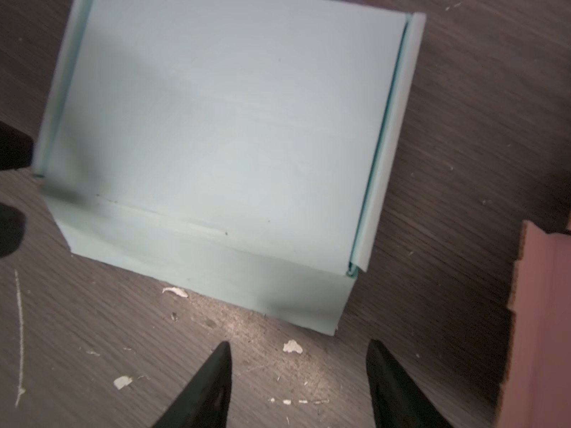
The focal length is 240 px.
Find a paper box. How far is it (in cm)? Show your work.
Pixel: (222, 119)
Endpoints: (49, 96), (388, 177)
Size in the image = √((388 − 49)² + (177 − 96)²) = 349 px
Physical size ≈ 15.2 cm
Depth = focal length × physical size / size in the image = 240 × 15.2 / 349 = 10.5 cm
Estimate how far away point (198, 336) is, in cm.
14.1
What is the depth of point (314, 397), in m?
0.133
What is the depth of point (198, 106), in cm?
10.3
